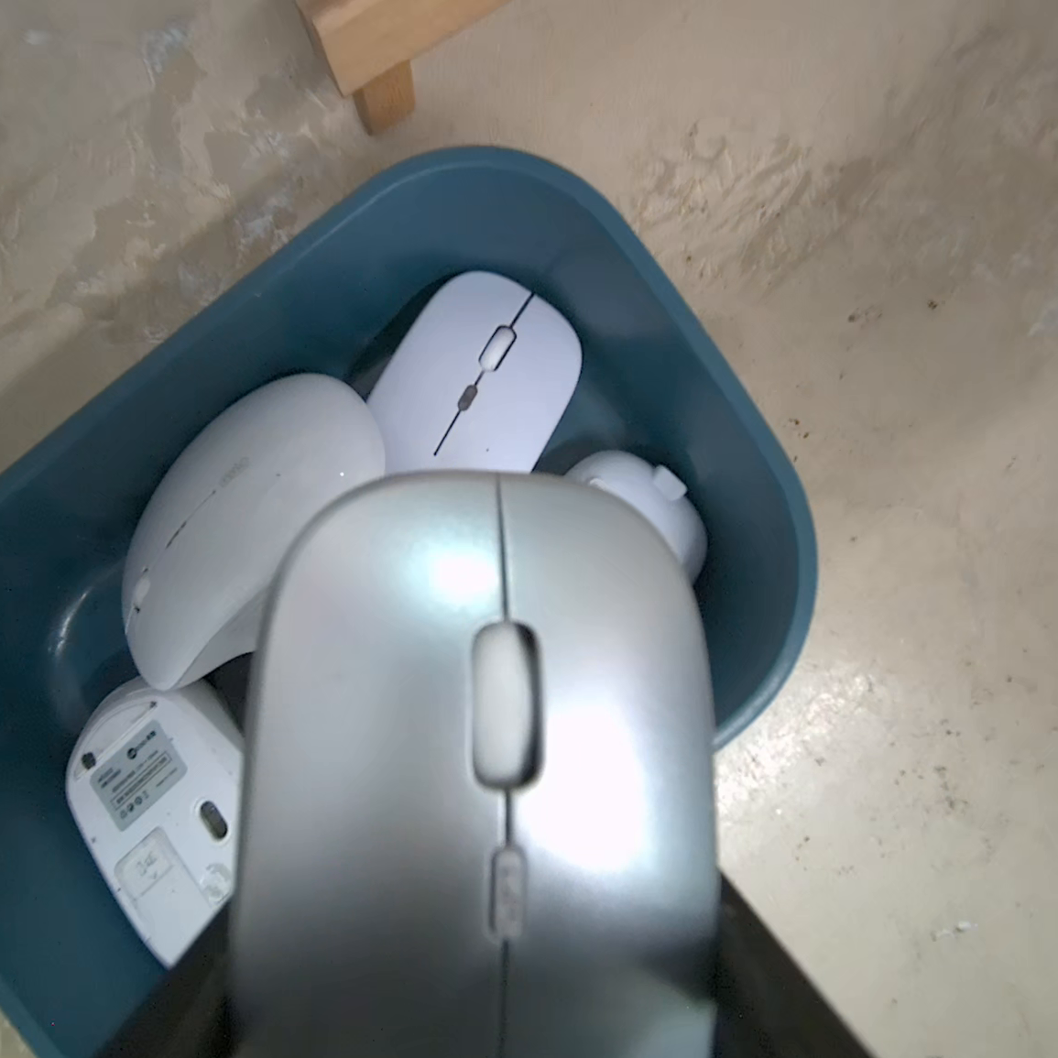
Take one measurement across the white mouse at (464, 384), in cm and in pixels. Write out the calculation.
True size ~ 5.3 cm
Opposite edges: (399, 348), (552, 432)
Apparent size = sqrt((552 - 399)**2 + (432 - 348)**2) = 175 px
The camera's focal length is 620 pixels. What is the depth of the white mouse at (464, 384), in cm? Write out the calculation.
Distance = focal length * true size / apparent size = 620 * 5.3 / 175 = 18.8 cm
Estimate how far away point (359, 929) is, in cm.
6.2
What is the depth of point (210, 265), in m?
0.21
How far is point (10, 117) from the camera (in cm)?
20.8
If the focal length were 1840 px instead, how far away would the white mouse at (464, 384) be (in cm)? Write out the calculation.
Distance = focal length * true size / apparent size = 1840 * 5.3 / 175 = 55.7 cm
